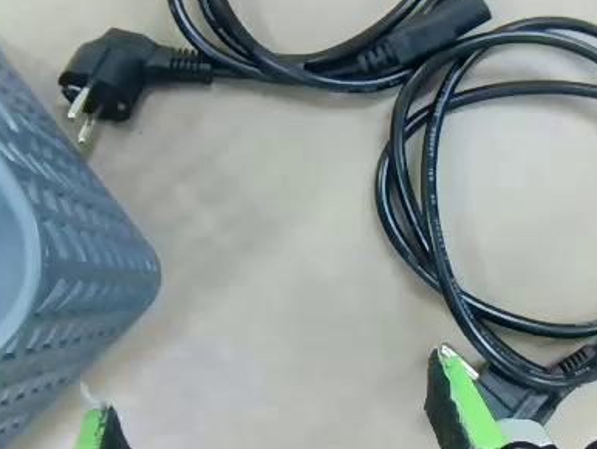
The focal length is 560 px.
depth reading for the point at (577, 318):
0.231 metres
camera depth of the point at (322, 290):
0.242 metres
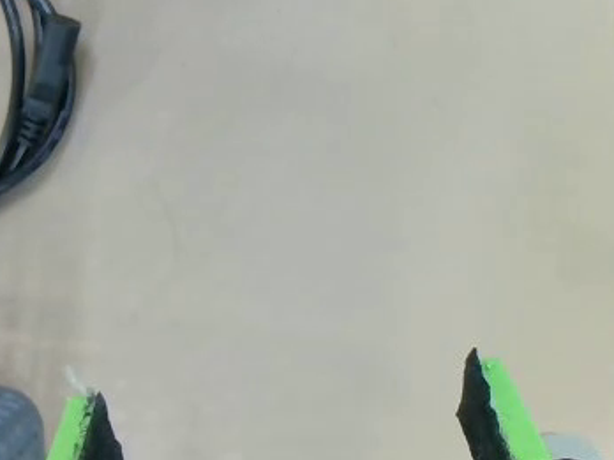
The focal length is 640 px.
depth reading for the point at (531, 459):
0.097 metres
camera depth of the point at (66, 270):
0.294 metres
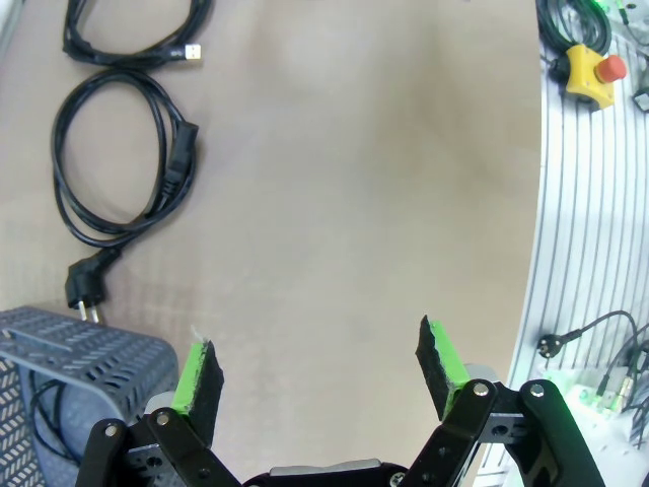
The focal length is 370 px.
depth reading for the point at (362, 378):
0.307 metres
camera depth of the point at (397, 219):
0.298 metres
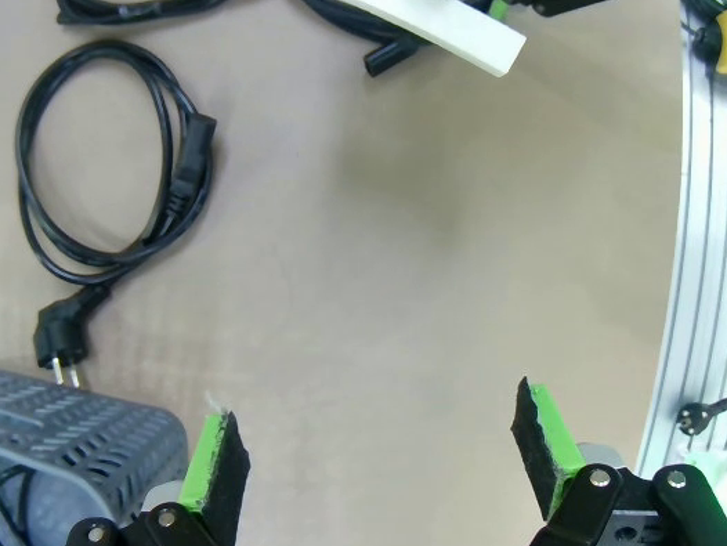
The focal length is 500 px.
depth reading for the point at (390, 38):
0.285 metres
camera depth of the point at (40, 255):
0.278 metres
